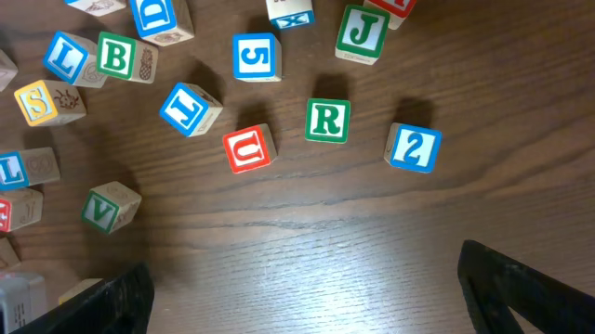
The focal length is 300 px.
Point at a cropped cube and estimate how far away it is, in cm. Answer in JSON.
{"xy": [112, 203], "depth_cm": 24.5}
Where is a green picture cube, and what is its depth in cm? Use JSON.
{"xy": [329, 111], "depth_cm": 21.0}
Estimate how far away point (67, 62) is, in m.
0.228
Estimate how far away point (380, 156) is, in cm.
24.2
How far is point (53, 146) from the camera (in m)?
0.276
